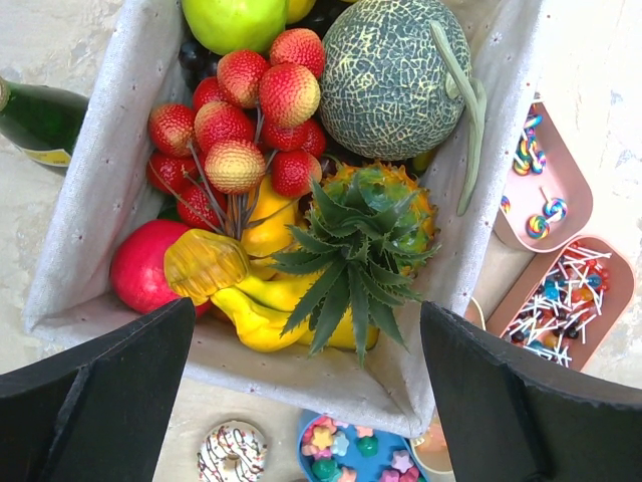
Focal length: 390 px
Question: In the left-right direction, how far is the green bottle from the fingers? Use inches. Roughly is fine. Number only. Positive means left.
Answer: 7

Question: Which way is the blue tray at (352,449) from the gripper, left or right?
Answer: right

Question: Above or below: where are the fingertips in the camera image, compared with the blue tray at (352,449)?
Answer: above

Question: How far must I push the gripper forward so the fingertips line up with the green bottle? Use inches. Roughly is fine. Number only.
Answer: 6

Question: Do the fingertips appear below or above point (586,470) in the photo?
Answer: above

